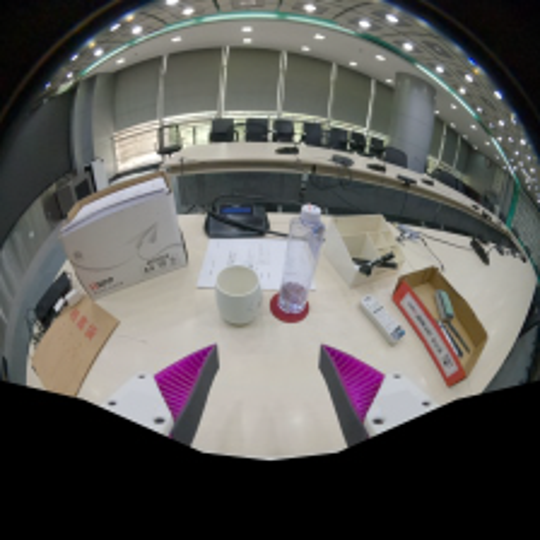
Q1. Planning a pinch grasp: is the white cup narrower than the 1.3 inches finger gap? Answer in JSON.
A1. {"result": false}

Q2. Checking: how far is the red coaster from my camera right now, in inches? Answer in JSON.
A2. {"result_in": 17.8}

